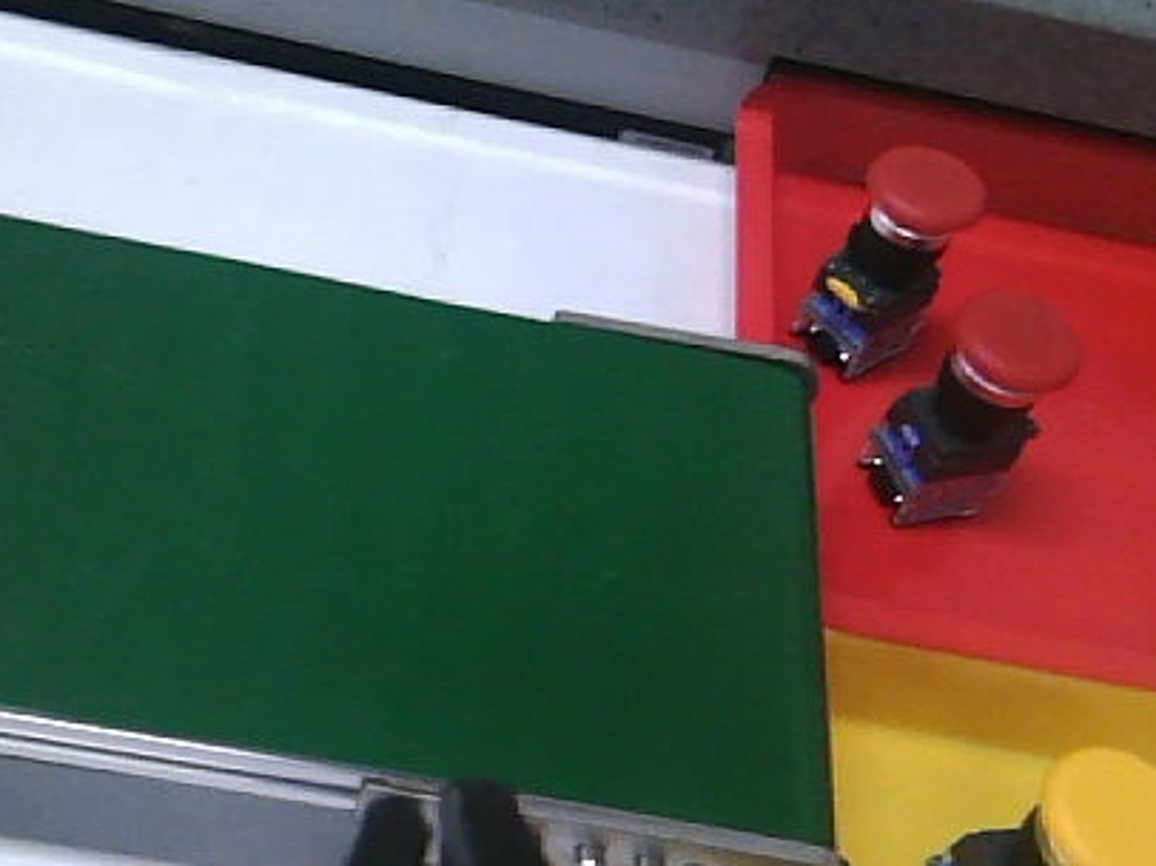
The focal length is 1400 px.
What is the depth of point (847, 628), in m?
0.398
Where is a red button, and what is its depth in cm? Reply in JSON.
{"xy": [926, 186], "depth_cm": 44.4}
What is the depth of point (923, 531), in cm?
45.9
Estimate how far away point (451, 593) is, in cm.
34.3
